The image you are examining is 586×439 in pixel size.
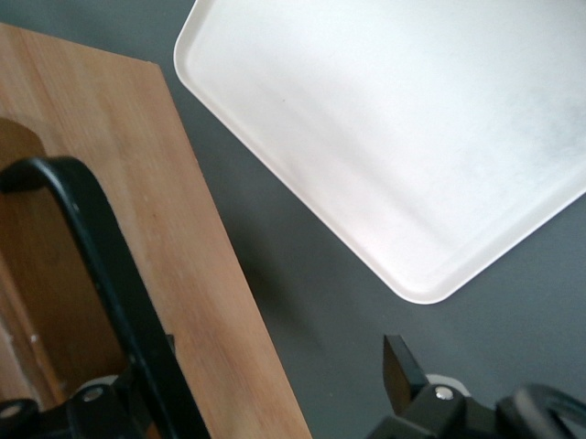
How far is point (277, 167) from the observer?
376 mm

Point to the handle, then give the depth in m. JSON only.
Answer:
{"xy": [96, 247], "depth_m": 0.109}

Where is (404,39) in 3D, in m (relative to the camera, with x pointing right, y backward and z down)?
(0.092, -0.301, -0.155)

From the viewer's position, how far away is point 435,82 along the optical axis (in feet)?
0.98

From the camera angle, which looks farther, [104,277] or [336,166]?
[336,166]

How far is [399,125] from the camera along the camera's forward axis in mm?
318

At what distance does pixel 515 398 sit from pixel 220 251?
0.16 m

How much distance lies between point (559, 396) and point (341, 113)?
0.937ft

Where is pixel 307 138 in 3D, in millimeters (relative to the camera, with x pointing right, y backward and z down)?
(10, -355, -82)

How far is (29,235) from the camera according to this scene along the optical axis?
0.14 meters

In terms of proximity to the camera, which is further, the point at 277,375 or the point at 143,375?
the point at 277,375

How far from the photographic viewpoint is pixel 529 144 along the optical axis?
0.28m

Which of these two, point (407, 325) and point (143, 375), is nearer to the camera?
point (143, 375)

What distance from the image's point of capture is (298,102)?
0.35 m

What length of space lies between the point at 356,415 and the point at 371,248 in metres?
0.21

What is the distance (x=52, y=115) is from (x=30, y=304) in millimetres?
89

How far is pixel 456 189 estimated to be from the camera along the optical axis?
31.1 cm

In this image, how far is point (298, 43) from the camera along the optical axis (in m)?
0.34
